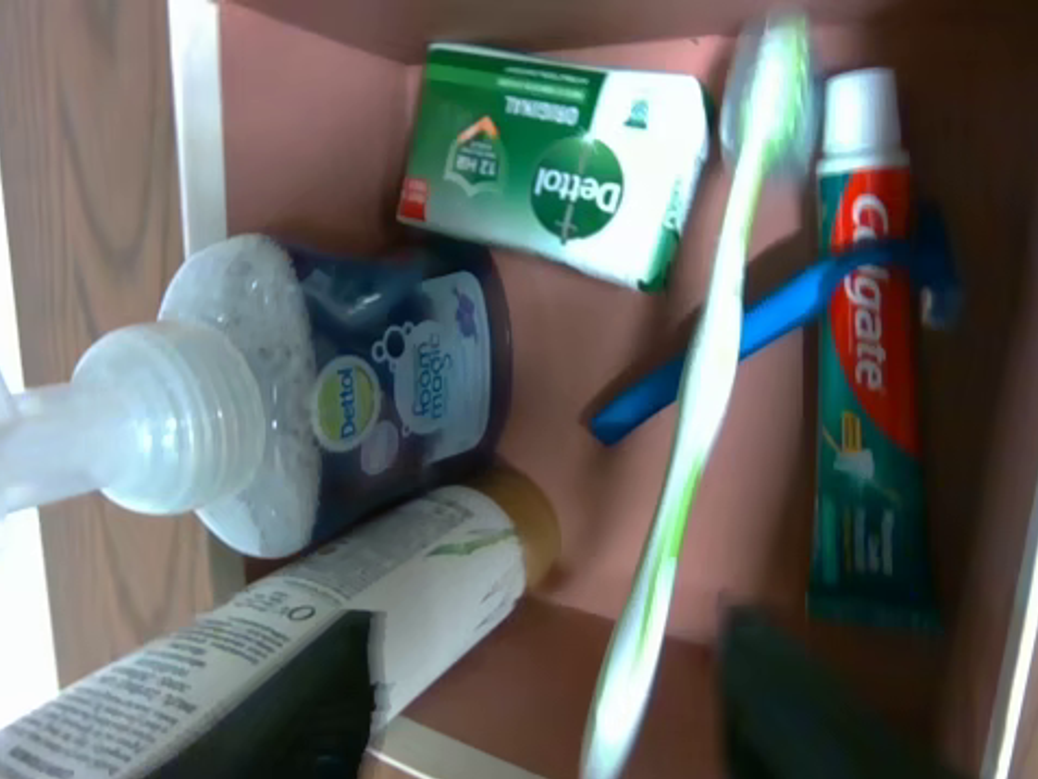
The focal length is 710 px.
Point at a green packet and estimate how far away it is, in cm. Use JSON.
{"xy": [558, 144], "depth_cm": 19.1}
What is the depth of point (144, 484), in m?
0.143
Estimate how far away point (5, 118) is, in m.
0.373
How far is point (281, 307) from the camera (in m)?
0.159
